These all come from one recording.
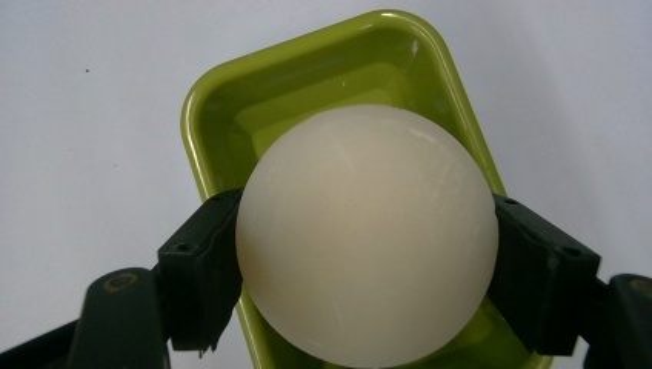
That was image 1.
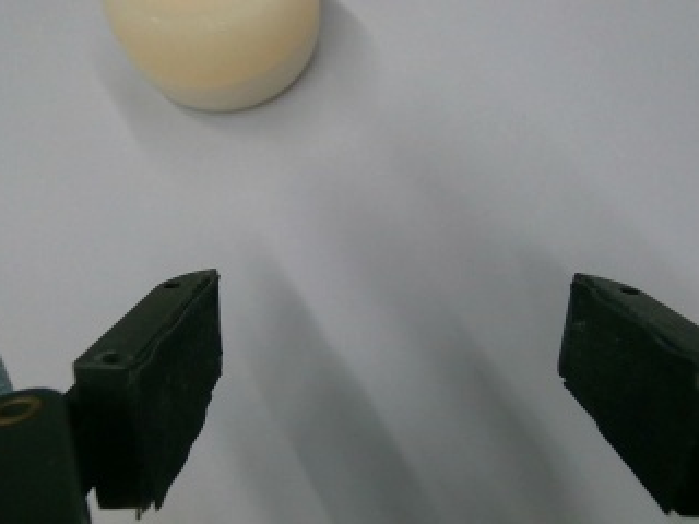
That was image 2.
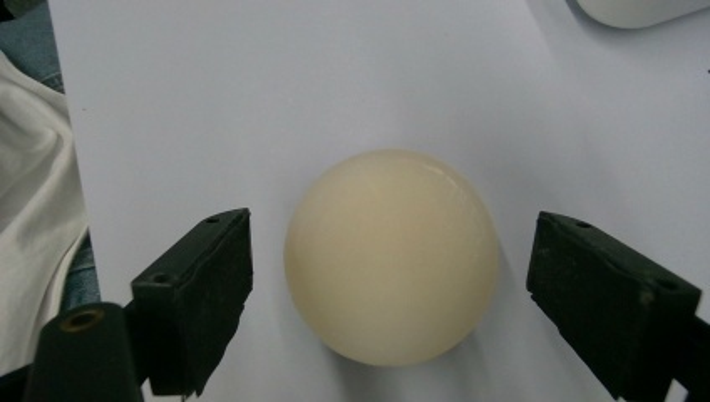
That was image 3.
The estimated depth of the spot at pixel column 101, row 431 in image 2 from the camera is six centimetres.
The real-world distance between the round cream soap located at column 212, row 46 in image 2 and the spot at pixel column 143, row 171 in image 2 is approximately five centimetres.
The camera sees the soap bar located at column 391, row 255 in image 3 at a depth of ten centimetres.
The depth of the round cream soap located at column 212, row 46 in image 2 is twelve centimetres.
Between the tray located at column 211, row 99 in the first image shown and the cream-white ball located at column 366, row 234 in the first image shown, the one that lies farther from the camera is the tray.
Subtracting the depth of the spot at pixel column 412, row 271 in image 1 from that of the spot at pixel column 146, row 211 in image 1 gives seven centimetres.
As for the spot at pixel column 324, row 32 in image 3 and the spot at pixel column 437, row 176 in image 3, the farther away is the spot at pixel column 324, row 32 in image 3.
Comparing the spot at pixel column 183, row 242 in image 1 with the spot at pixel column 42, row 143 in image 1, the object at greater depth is the spot at pixel column 42, row 143 in image 1.
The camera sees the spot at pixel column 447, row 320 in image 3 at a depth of ten centimetres.
